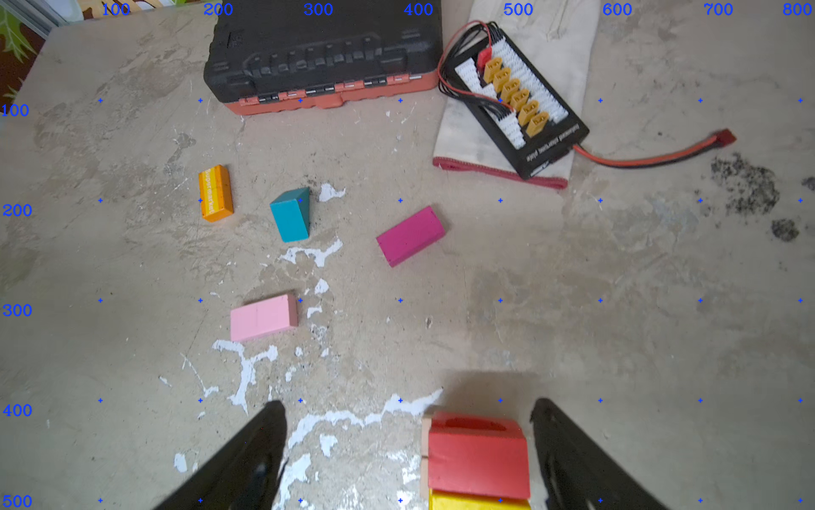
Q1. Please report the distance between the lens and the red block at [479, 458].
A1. 17 centimetres.

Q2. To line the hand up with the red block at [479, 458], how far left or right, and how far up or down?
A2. Go 5 centimetres right and 9 centimetres down.

